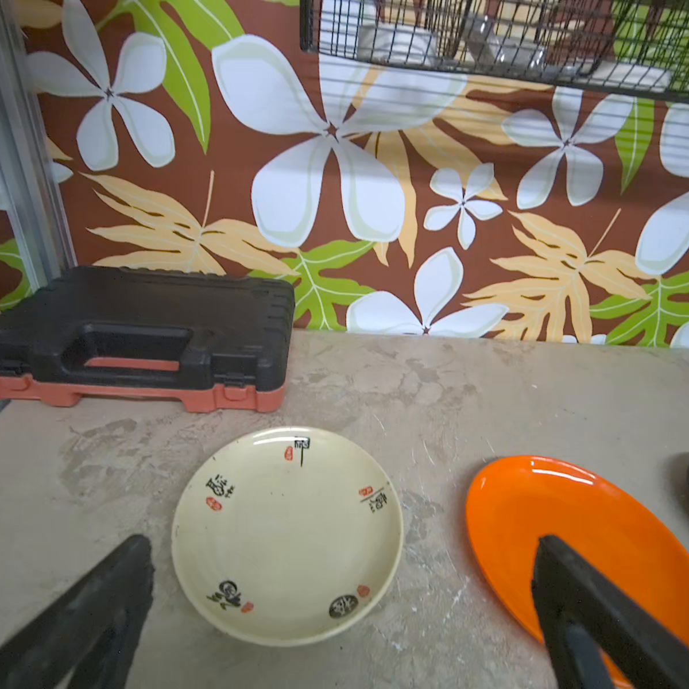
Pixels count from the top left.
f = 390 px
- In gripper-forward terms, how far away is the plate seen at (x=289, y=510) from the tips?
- 13.6 centimetres
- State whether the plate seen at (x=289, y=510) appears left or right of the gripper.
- left
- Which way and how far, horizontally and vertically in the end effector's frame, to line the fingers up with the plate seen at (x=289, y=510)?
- left by 3.8 centimetres and down by 14.3 centimetres
